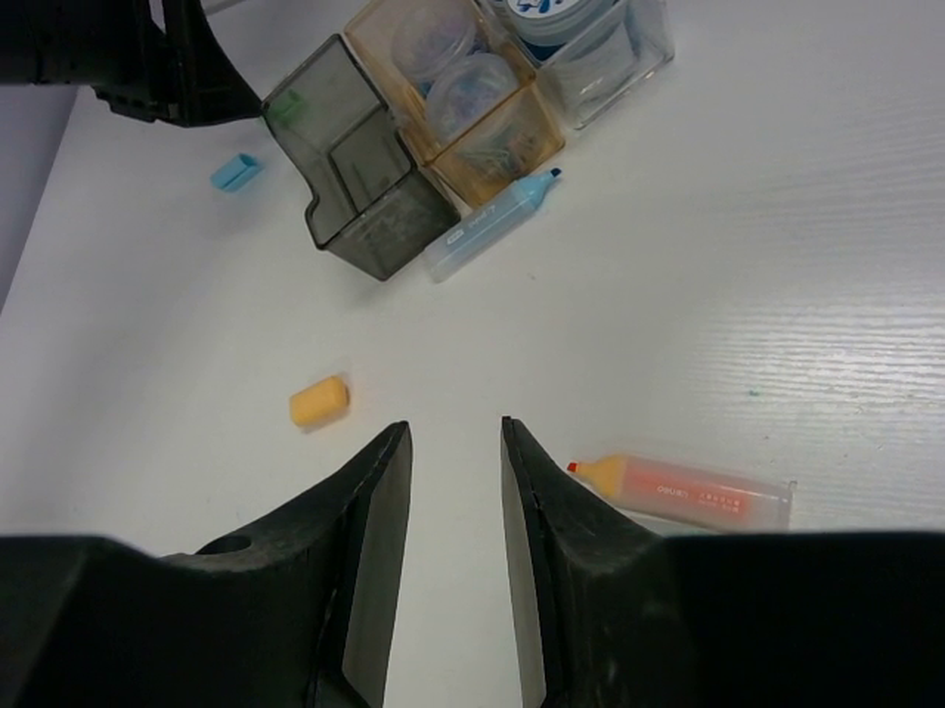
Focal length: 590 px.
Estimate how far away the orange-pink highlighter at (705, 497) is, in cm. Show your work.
Real size ≈ 9.8 cm
Opposite edges: (576, 475), (789, 512)
Size in the image = √((789 − 576)² + (512 − 475)²) = 216 px
Depth = focal length × real size / size in the image = 590 × 9.8 / 216 = 26.8 cm
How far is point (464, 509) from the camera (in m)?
0.33
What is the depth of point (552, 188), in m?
0.36
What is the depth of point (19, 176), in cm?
70.9
